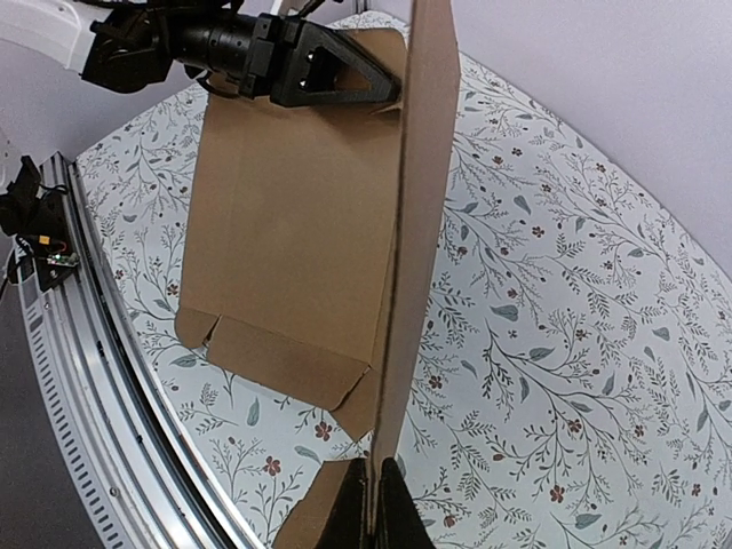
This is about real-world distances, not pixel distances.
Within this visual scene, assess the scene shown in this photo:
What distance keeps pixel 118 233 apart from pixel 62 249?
94 mm

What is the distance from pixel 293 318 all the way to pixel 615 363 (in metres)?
0.370

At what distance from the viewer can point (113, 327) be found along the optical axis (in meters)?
0.410

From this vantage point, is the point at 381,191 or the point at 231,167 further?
the point at 231,167

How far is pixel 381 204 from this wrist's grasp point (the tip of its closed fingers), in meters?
0.262

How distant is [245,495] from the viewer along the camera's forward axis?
328 mm

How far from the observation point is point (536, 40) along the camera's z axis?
519 millimetres

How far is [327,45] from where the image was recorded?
24.3cm

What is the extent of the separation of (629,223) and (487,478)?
0.405m

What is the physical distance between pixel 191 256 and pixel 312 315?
0.155 metres

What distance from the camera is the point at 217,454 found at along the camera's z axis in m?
0.346

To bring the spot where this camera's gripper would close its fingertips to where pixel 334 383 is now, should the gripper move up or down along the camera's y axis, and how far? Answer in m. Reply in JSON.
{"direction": "down", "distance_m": 0.054}

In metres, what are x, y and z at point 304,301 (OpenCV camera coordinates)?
(-0.060, 0.028, 0.370)

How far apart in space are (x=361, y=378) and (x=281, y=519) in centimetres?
16.4

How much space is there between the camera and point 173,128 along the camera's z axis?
57.1 cm

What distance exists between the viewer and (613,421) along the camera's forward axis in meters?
0.355

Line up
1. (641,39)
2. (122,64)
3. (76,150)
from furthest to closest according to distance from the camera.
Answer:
(76,150), (641,39), (122,64)

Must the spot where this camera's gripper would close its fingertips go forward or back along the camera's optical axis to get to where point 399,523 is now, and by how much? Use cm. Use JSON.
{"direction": "back", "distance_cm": 2.8}

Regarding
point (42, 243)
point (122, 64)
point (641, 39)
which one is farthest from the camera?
point (42, 243)

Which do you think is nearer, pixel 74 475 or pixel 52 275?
pixel 74 475

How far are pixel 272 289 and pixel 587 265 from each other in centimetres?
38.2

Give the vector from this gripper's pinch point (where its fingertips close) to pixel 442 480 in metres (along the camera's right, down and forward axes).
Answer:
(0.071, 0.150, 0.244)

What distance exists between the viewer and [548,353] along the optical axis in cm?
39.5

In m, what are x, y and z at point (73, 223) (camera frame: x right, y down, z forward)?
(-0.456, -0.075, 0.484)

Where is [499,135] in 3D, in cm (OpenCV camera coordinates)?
(20.2, -20.9, 55.1)

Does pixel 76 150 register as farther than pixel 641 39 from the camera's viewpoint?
Yes

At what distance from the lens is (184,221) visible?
1.572 ft
